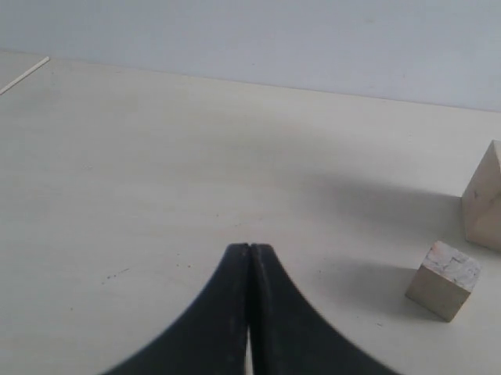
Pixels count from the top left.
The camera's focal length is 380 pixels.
If this photo were flipped upside down, would the thin white strip appear above the small cube @ (446, 277)?
no

A tight bounding box around the small cube @ (446, 277) must grow to also include the thin white strip. Which side edge has to be pushed outward, the left or right one?
left

To set a cup down right next to the small cube @ (446, 277), which side of the image should it go on, left or right?
right

If something moved straight from the lens to each object at the same pace, which trip, to the thin white strip or the small cube @ (446, 277), would be slower?
the thin white strip

When the thin white strip is dragged toward the photo's centre, which side of it trails, right or left?
left

If the thin white strip and the small cube @ (446, 277) were slid sideways until both sat on one line of sight from the camera, which would be hidden behind the other, the thin white strip or the small cube @ (446, 277)?
the thin white strip

